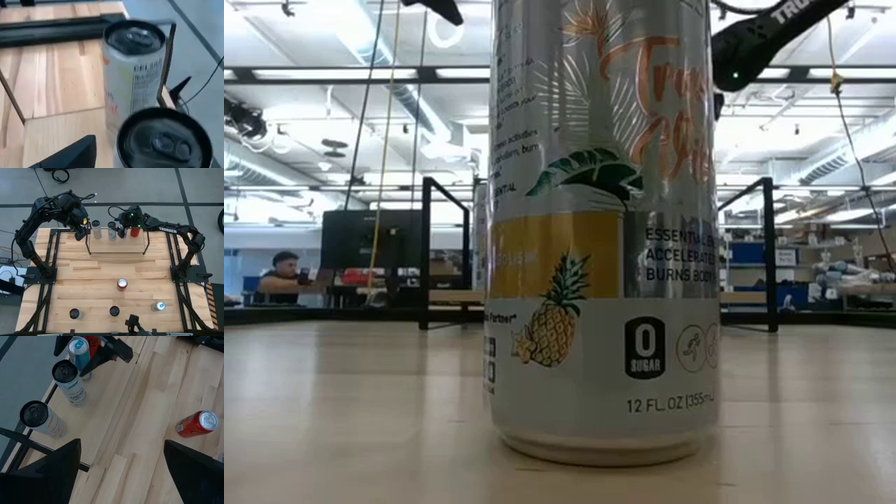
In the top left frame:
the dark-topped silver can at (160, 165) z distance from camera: 10.9 cm.
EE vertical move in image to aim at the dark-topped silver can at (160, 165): Down.
